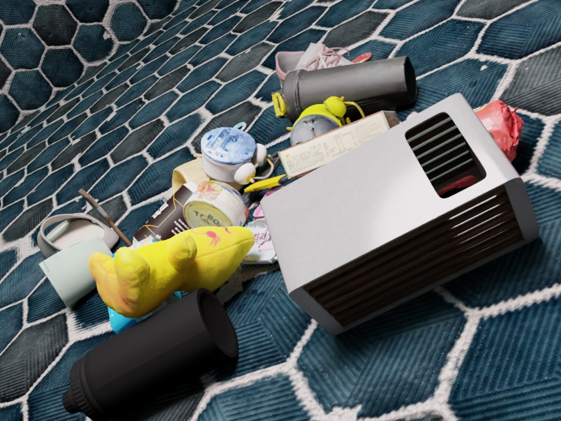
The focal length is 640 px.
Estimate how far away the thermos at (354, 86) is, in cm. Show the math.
Edges: (272, 99), (416, 81)
True size across the line of sight ~ 22.7 cm
Apparent size = sqrt((416 - 272)**2 + (99 - 81)**2) = 145 px
Depth = focal length * true size / apparent size = 640 * 22.7 / 145 = 100.2 cm
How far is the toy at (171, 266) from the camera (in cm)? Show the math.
Edges: (93, 280), (255, 240)
True size across the line of sight ~ 20.4 cm
Apparent size = sqrt((255 - 93)**2 + (280 - 240)**2) = 167 px
Depth = focal length * true size / apparent size = 640 * 20.4 / 167 = 78.2 cm
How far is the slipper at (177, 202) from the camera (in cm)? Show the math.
Edges: (198, 154), (139, 246)
True size across the line of sight ~ 18.0 cm
Apparent size = sqrt((198 - 139)**2 + (246 - 154)**2) = 109 px
Depth = focal length * true size / apparent size = 640 * 18.0 / 109 = 105.7 cm
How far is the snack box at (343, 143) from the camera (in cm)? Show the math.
Edges: (282, 167), (398, 121)
True size across the line of sight ~ 16.6 cm
Apparent size = sqrt((398 - 282)**2 + (167 - 121)**2) = 125 px
Depth = focal length * true size / apparent size = 640 * 16.6 / 125 = 85.0 cm
